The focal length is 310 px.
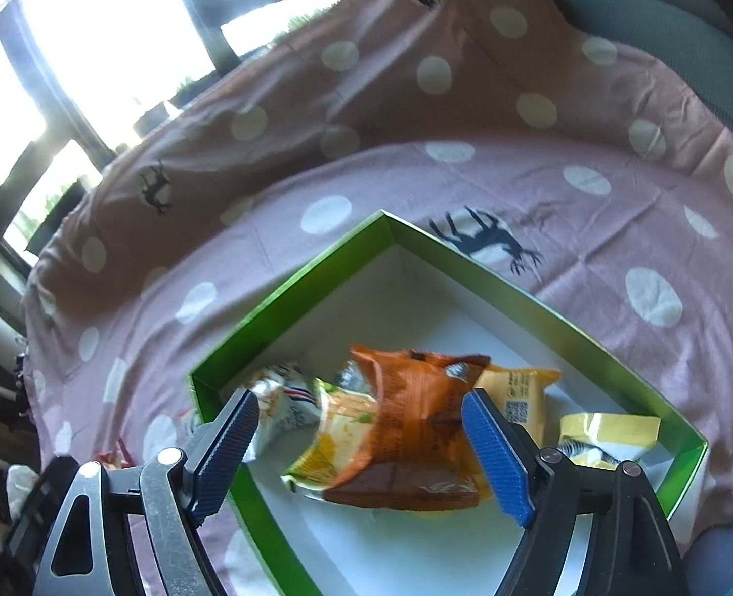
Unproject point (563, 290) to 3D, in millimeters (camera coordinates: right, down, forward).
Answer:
(166, -8, 226)

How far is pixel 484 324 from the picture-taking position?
0.221 m

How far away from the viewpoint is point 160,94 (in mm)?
822

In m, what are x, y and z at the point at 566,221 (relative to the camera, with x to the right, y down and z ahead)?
(0.208, -0.081, 0.271)

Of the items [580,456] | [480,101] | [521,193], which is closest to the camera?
[580,456]

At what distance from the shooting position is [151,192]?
0.434 meters

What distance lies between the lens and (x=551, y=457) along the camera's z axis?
0.067 m

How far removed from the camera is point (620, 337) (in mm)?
184

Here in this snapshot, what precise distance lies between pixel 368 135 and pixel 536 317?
40.8 centimetres

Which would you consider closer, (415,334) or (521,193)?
(415,334)

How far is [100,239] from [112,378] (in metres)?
0.278

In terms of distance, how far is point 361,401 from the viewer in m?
0.182

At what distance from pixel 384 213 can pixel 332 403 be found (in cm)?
14.3

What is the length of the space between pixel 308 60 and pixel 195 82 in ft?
2.593

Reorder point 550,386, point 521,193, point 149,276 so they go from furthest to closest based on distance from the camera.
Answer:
point 149,276 > point 521,193 > point 550,386

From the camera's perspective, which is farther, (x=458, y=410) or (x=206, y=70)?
(x=206, y=70)

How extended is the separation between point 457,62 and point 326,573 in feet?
2.113

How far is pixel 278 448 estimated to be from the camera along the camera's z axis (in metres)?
0.218

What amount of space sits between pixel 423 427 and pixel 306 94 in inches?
20.30

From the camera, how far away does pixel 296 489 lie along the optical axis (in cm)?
15.6

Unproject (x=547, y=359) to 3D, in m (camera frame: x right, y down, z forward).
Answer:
(0.115, 0.038, 0.172)

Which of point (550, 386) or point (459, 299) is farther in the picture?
point (459, 299)

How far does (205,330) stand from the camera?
0.326 m
